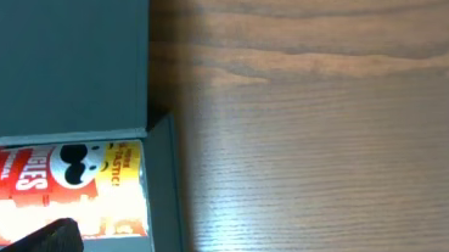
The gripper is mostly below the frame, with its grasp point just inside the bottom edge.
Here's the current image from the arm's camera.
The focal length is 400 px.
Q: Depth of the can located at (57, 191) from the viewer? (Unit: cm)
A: 22.8
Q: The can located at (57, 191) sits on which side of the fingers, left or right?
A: left
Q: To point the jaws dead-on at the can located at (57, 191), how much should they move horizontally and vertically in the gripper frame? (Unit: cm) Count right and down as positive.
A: [-12.3, 7.0]
